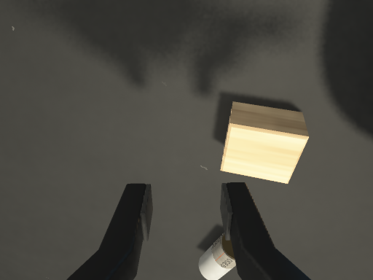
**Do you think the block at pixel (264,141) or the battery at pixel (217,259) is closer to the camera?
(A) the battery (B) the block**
B

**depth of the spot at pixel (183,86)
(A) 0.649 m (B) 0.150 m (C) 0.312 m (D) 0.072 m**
B

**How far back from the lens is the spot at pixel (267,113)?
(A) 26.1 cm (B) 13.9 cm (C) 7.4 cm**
B

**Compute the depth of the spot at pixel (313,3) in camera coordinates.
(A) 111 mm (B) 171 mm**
A

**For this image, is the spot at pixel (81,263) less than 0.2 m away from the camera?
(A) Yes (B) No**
B

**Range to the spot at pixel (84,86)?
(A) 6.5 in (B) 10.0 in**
A

